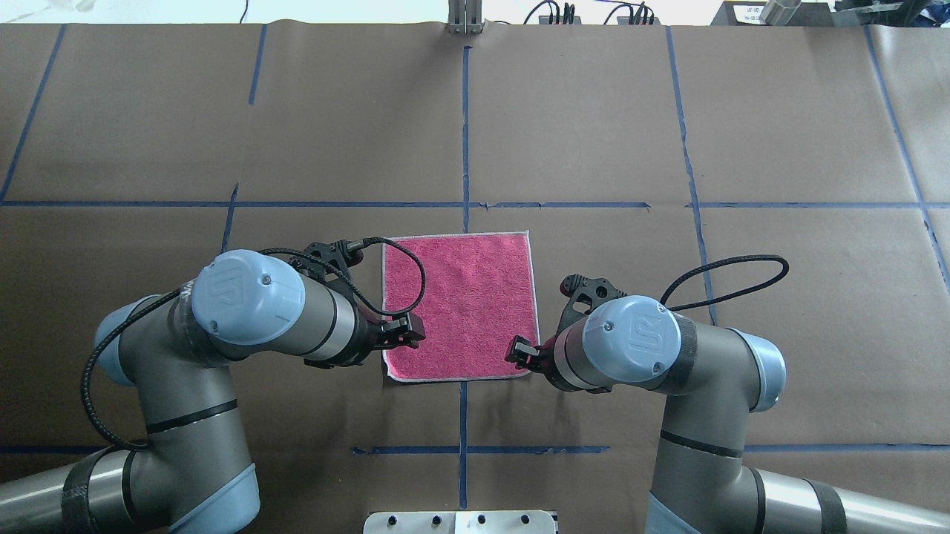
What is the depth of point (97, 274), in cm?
85.0
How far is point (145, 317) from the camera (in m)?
0.45
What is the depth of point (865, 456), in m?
0.76
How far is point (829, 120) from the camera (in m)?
0.97
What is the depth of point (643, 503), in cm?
73.3
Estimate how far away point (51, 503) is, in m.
0.42
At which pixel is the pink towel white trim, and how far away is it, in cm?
(479, 295), 83.7 cm
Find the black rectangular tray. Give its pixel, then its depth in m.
(730, 13), 1.108 m
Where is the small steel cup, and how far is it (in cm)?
(775, 12), 107.7 cm
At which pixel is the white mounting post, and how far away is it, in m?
(459, 521), 0.688 m
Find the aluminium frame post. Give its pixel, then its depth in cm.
(464, 17), 99.1 cm
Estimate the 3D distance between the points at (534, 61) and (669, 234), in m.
0.43
